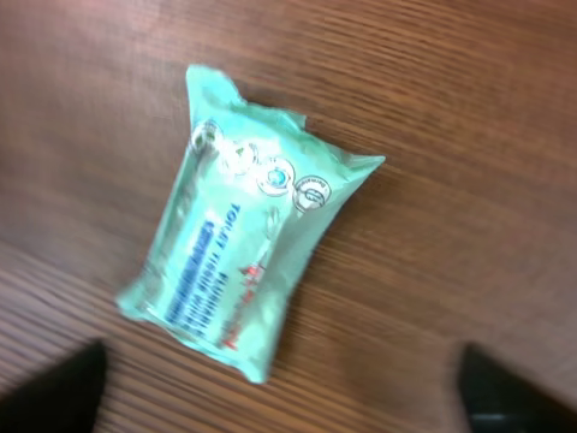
point (x=456, y=326) depth (from camera): 18 centimetres.
range to point (x=148, y=321): 21 centimetres.
estimated 3D distance, point (x=226, y=104) to point (x=488, y=166): 11 centimetres.
dist point (x=249, y=208) to point (x=456, y=326): 11 centimetres.
point (x=249, y=208) camera distance: 15 centimetres.
closer to viewer point (x=251, y=148) vs point (x=488, y=166): Point (x=251, y=148).
